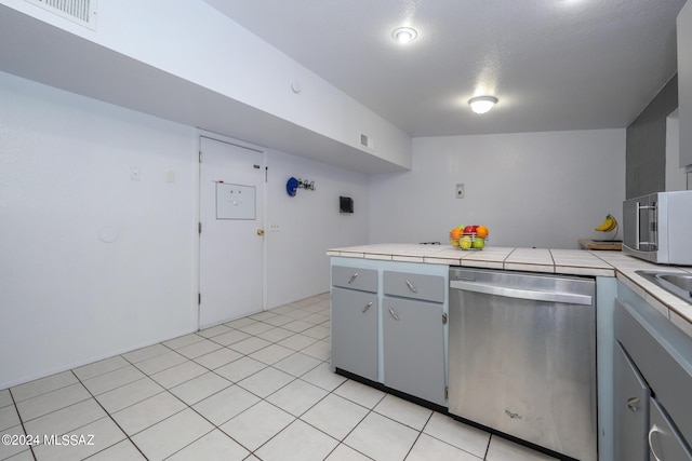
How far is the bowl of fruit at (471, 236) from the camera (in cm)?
189.1
